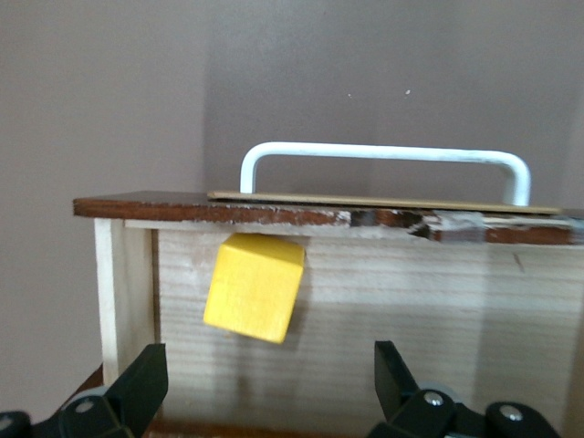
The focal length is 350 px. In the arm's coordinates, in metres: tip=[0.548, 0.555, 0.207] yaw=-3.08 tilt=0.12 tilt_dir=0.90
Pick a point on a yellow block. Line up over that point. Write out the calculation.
Yellow block: at (258, 266)
Spot straight below the gripper: (280, 311)
Gap right in the image: about -0.011 m
Gap up in the image: about 0.027 m
Image right, in the arm's axes = (cos(yaw), sin(yaw)) = (cos(-3.08), sin(-3.08)) = (-0.998, -0.062)
Image up, in the arm's axes = (-sin(yaw), cos(yaw)) = (0.062, -0.998)
Move = gap right * image right + gap up * image up = -0.011 * (-0.998, -0.062) + 0.027 * (0.062, -0.998) = (0.013, -0.026) m
Goal = tip + move = (0.548, 0.555) + (0.013, -0.026) = (0.561, 0.529) m
Length of the move = sqrt(0.013^2 + (-0.026)^2) = 0.029 m
Lined up already (within 0.02 m)? 0.029 >= 0.02, so no
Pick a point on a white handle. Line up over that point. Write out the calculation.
White handle: at (517, 186)
Spot straight below the gripper: (280, 311)
Gap right in the image: about 0.135 m
Gap up in the image: about 0.069 m
Image right, in the arm's axes = (cos(yaw), sin(yaw)) = (cos(-3.08), sin(-3.08)) = (-0.998, -0.062)
Image up, in the arm's axes = (-sin(yaw), cos(yaw)) = (0.062, -0.998)
Move = gap right * image right + gap up * image up = 0.135 * (-0.998, -0.062) + 0.069 * (0.062, -0.998) = (-0.130, -0.077) m
Goal = tip + move = (0.548, 0.555) + (-0.130, -0.077) = (0.418, 0.478) m
Length of the move = sqrt((-0.130)^2 + (-0.077)^2) = 0.151 m
Lined up already (within 0.02 m)? 0.151 >= 0.02, so no
